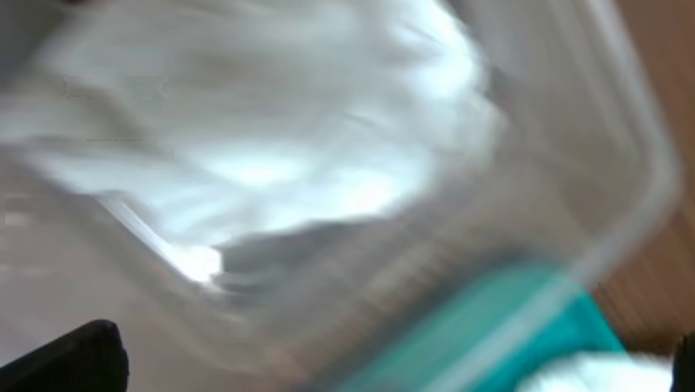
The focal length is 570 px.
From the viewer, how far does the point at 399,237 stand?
0.927ft

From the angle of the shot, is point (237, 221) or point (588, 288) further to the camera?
point (588, 288)

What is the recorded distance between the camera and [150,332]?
27.4 cm

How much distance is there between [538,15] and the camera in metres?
0.259

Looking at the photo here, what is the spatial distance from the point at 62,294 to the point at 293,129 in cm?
13.2

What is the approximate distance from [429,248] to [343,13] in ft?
0.446

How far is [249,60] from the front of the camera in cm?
19.4

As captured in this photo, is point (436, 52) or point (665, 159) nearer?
point (436, 52)

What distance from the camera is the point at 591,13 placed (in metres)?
0.264

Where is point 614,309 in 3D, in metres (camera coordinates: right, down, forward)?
(0.159, 0.068, 0.331)

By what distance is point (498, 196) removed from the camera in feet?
0.944

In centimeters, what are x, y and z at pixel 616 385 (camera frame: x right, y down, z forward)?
(16.2, 11.4, 33.9)

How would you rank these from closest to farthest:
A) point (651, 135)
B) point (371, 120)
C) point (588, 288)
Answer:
1. point (371, 120)
2. point (651, 135)
3. point (588, 288)

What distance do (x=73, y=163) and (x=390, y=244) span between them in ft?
0.476

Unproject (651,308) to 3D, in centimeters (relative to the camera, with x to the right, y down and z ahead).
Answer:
(18.6, 6.9, 33.8)

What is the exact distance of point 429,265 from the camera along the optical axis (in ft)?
0.961

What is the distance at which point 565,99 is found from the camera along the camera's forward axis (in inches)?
10.92

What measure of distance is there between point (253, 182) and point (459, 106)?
0.088 metres

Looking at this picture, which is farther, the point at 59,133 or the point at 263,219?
the point at 263,219

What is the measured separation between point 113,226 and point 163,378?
0.260 ft

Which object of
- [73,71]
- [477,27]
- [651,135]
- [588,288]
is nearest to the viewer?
[73,71]

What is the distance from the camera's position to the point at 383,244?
0.924 ft
